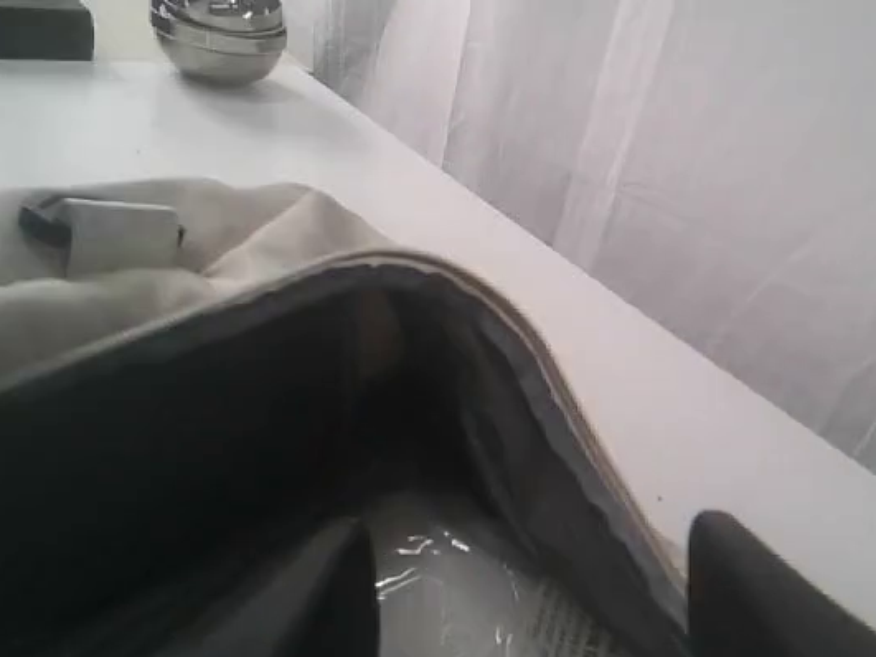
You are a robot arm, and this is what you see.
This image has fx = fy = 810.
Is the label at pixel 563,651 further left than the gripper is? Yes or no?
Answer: No
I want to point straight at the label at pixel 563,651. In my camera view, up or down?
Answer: Down
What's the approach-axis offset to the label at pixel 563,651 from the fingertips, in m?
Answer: Approx. 0.147m
